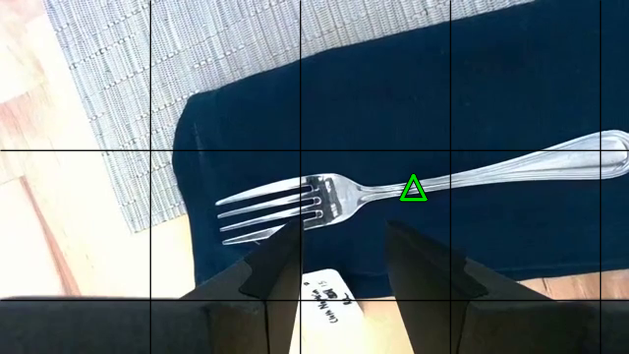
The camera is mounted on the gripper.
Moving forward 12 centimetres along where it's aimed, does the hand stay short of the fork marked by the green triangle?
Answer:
nope
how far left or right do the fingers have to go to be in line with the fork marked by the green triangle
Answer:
3.8 centimetres right
